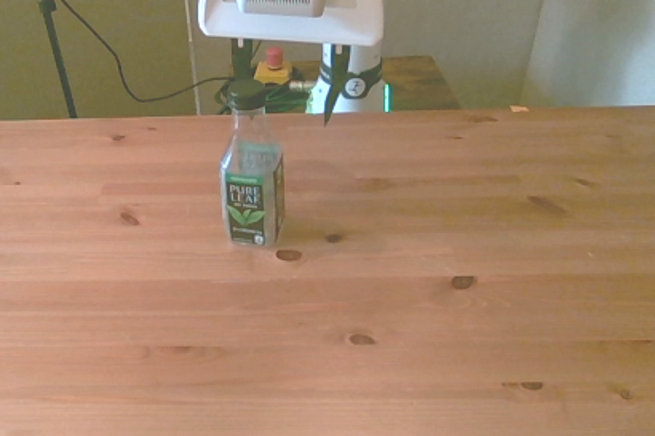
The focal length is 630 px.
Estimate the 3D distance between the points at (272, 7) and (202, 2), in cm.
7.7
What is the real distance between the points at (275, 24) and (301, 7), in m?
0.034
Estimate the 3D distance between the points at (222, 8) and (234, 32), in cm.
2.8
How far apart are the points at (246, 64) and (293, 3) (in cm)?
9.0
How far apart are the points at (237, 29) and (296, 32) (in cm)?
6.5
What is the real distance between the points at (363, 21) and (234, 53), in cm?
14.9
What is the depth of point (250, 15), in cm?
67.3
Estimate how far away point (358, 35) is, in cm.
65.4
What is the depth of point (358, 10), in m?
0.643
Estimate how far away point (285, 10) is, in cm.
66.1
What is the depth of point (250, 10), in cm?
67.0
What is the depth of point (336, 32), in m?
0.658
